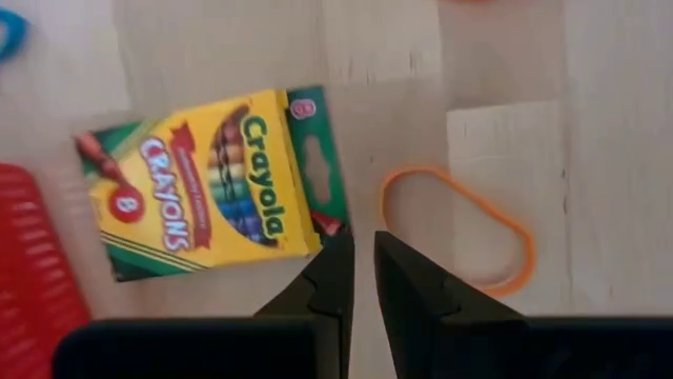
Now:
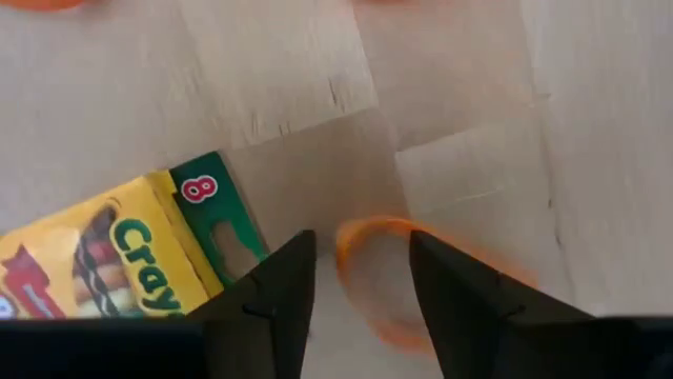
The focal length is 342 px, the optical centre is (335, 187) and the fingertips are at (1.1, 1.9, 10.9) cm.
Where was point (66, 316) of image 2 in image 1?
[200, 176]
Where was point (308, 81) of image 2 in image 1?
[395, 48]
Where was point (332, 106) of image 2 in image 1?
[408, 68]
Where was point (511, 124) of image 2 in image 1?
[542, 105]
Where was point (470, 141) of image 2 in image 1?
[507, 113]
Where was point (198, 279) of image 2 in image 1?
[289, 169]
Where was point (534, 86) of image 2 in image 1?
[566, 78]
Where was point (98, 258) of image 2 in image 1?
[229, 139]
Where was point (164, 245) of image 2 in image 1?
[273, 139]
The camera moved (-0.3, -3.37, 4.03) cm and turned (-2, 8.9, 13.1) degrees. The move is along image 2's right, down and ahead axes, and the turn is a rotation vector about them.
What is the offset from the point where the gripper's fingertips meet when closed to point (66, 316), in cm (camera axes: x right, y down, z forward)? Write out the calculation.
In image 1: (200, 176)
Lens distortion: small
Without the rotation = (200, 176) rotated by (2, -8.9, -13.1) degrees = (134, 203)
Shift in y = 203 - 316 = -113 px
Pixels from centre = 203 - 187 = 16 px
Depth = (focal length * move down - pixels from centre * move ahead) / shift = (342 * (-3.37) - 16 * 4.03) / (-113) = (-1152.54 - 64.48) / (-113) = -1217.02 / (-113) = 10.8 cm
Right of the camera = (x - centre x) * depth / focal length = (66 - 335) * 10.8 / 342 = -8.5 cm
Down from the camera = (y - centre y) * depth / focal length = (316 - 187) * 10.8 / 342 = 4.1 cm
From the fingertips = (right, down, depth) - fingertips = (-8.5, 4.1, 10.8) - (1.1, 1.9, 10.9) = (-9.6, 2.2, -0.1) cm
Between the fingers? no
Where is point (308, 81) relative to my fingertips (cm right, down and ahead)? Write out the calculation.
In image 1: (395, 48)
Lens distortion: small
Without the rotation = (395, 48) rotated by (2, -8.9, -13.1) degrees = (308, 31)
Shift in y = 31 - 81 = -50 px
Pixels from centre = 31 - 187 = -156 px
Depth = (focal length * move down - pixels from centre * move ahead) / shift = (342 * (-3.37) - (-156) * 4.03) / (-50) = (-1152.54 - (-628.68)) / (-50) = -523.86 / (-50) = 10.5 cm
Right of the camera = (x - centre x) * depth / focal length = (308 - 335) * 10.5 / 342 = -0.8 cm
Down from the camera = (y - centre y) * depth / focal length = (81 - 187) * 10.5 / 342 = -3.3 cm
From the fingertips = (right, down, depth) - fingertips = (-0.8, -3.3, 10.5) - (1.1, 1.9, 10.9) = (-1.9, -5.2, -0.4) cm
Between the fingers? no
